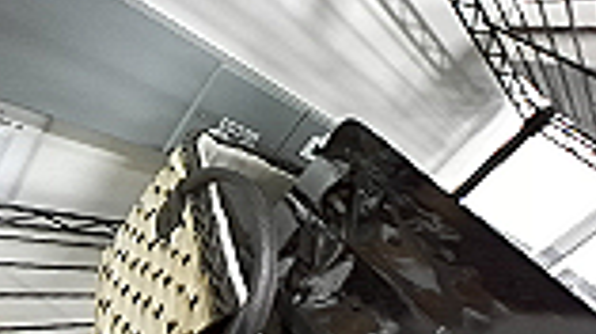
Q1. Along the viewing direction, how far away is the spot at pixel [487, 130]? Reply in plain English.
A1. The depth is 706 millimeters.

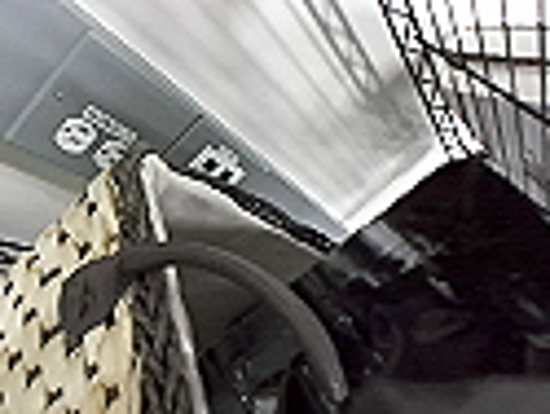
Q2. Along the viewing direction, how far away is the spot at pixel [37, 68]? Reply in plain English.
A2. The depth is 291 millimeters.

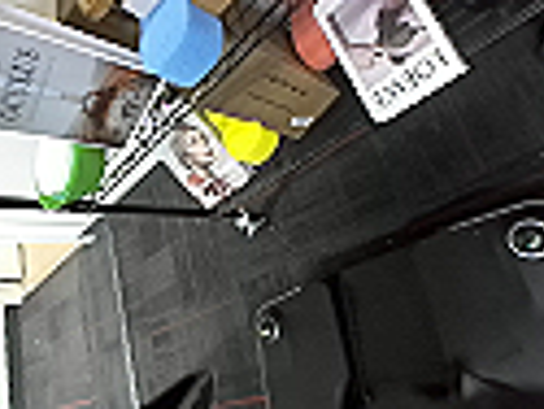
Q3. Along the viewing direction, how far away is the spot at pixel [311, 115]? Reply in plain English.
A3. The depth is 861 millimeters.

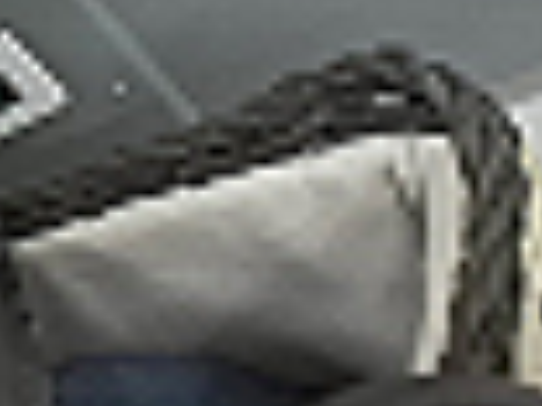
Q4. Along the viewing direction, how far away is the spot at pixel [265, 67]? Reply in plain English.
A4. The depth is 295 millimeters.

